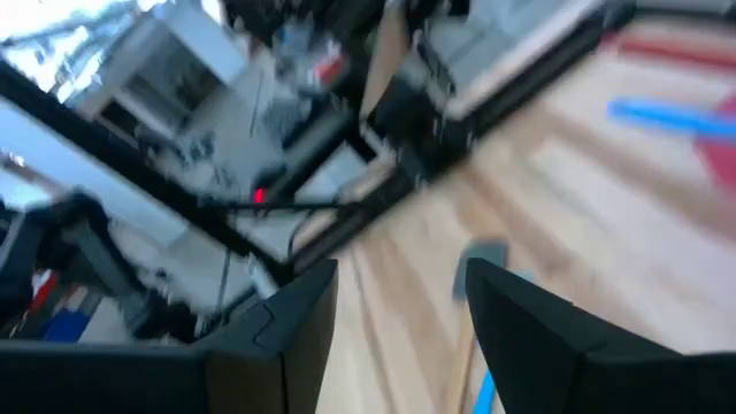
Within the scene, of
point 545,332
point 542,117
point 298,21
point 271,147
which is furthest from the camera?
point 271,147

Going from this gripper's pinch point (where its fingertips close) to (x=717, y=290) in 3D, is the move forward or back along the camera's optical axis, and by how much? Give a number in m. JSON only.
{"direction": "forward", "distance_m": 0.195}

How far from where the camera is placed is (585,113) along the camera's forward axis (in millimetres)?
517

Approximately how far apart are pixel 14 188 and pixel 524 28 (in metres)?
5.048

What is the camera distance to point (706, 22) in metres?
0.473

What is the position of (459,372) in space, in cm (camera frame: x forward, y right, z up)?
(40.0, 9.9, -17.7)

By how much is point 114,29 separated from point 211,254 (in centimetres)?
313.5

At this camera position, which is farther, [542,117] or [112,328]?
[112,328]

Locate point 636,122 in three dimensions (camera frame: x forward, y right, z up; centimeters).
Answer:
(45.5, 33.2, 10.6)

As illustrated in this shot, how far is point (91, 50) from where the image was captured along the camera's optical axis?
13.771 ft

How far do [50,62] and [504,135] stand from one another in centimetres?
511.5

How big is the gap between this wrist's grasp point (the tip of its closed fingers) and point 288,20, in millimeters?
225

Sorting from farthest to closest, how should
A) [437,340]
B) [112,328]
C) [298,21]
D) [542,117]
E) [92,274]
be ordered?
[112,328], [92,274], [542,117], [437,340], [298,21]

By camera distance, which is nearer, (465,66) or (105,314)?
(465,66)

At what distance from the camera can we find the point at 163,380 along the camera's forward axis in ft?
0.114

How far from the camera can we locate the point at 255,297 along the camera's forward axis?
0.745m

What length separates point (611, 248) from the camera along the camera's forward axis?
1.246 feet

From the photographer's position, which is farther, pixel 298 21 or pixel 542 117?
pixel 542 117

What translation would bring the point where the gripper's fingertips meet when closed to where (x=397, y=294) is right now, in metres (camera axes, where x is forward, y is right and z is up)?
(0.420, 0.031, -0.104)

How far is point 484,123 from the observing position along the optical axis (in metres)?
0.624

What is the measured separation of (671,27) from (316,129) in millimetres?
718

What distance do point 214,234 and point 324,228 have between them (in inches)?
8.25

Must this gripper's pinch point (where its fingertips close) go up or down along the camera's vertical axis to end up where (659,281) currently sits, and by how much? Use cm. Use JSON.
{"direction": "down", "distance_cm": 4.7}

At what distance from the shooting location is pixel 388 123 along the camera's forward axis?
581 mm

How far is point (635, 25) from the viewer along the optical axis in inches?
21.95

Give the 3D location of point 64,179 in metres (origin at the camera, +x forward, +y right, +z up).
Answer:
(3.545, -2.919, 0.276)

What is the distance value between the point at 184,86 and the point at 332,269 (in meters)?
5.671
